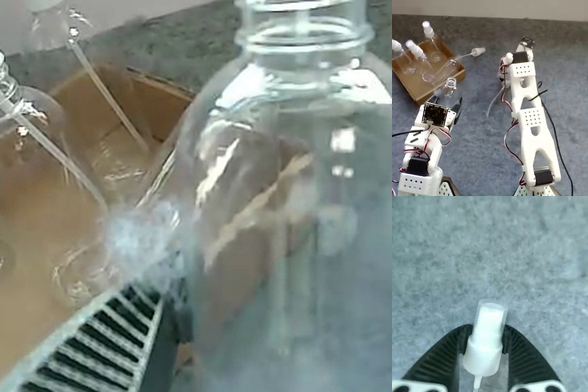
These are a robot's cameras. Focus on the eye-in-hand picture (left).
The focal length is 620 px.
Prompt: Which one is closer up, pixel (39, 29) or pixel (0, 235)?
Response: Pixel (39, 29).

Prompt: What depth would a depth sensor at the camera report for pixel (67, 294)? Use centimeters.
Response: Around 27.3 cm.

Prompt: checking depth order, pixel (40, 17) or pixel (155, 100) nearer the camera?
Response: Pixel (40, 17).

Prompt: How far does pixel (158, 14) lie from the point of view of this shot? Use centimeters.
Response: Around 44.5 cm.

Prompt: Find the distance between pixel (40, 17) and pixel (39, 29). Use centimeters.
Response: Around 0.6 cm.

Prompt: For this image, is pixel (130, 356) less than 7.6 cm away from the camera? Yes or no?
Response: No.

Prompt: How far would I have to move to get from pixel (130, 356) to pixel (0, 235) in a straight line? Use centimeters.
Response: Around 22.6 cm.

